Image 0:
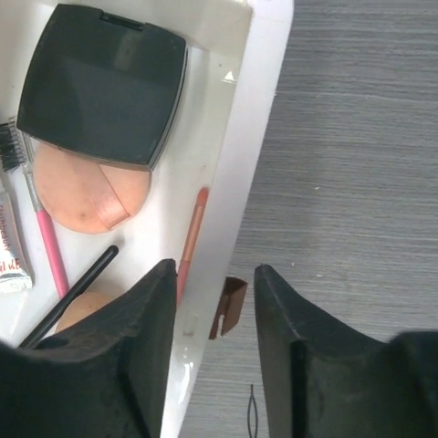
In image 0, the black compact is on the left.
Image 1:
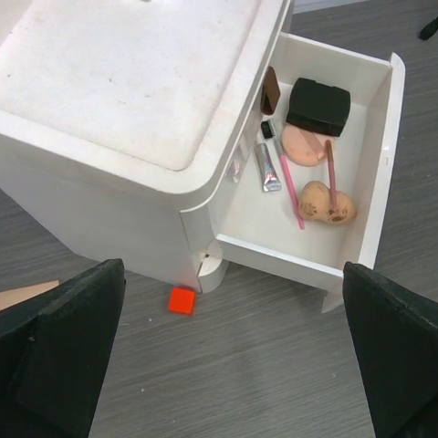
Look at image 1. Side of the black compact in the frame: right.
